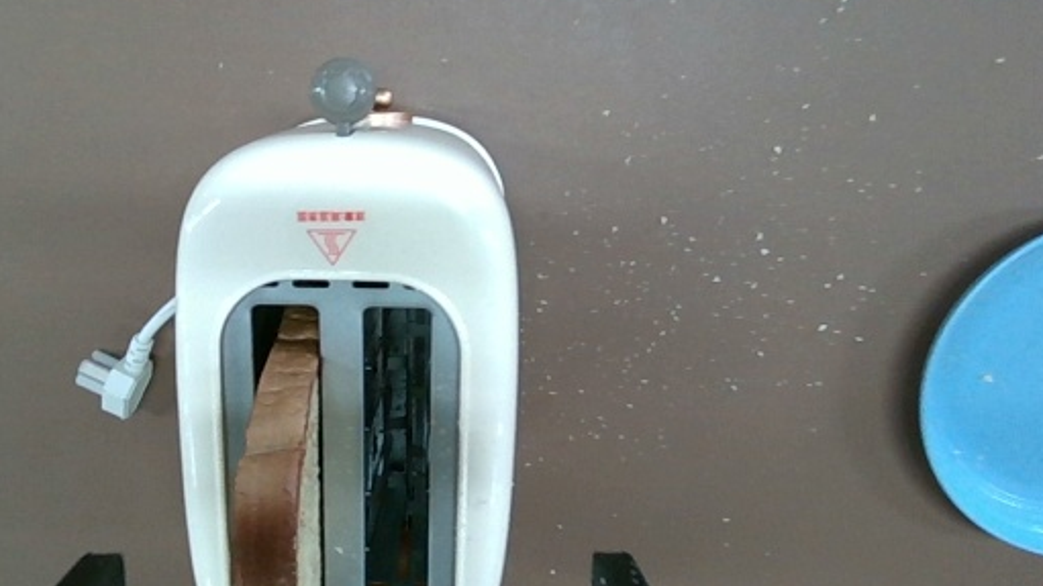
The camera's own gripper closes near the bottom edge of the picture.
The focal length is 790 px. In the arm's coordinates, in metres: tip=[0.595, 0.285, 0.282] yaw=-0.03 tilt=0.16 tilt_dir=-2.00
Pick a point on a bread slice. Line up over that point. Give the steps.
Bread slice: at (274, 499)
Going straight down, the gripper lands at: (406, 351)
Gap right in the image ≈ -0.033 m
Gap up in the image ≈ -0.018 m
Image right, in the arm's axes = (cos(yaw), sin(yaw)) = (cos(-0.03), sin(-0.03)) = (1.000, -0.030)
Image up, in the arm's axes = (-sin(yaw), cos(yaw)) = (0.030, 1.000)
Move = gap right * image right + gap up * image up = -0.033 * (1.000, -0.030) + (-0.018) * (0.030, 1.000) = (-0.034, -0.017) m
Goal = tip + move = (0.595, 0.285) + (-0.034, -0.017) = (0.561, 0.268) m
Distance to move = sqrt((-0.034)^2 + (-0.017)^2) = 0.038 m
Lined up already (within 0.02 m)? 0.038 >= 0.02, so no
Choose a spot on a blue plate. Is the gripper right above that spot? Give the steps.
Blue plate: at (990, 370)
Going straight down, the gripper lands at: (406, 351)
Gap right in the image ≈ 0.315 m
Gap up in the image ≈ -0.062 m
Image right, in the arm's axes = (cos(yaw), sin(yaw)) = (cos(-0.03), sin(-0.03)) = (1.000, -0.030)
Image up, in the arm's axes = (-sin(yaw), cos(yaw)) = (0.030, 1.000)
Move = gap right * image right + gap up * image up = 0.315 * (1.000, -0.030) + (-0.062) * (0.030, 1.000) = (0.313, -0.071) m
Goal = tip + move = (0.595, 0.285) + (0.313, -0.071) = (0.908, 0.214) m
Distance to move = sqrt(0.313^2 + (-0.071)^2) = 0.321 m
Lined up (within 0.02 m)? 0.321 >= 0.02, so no
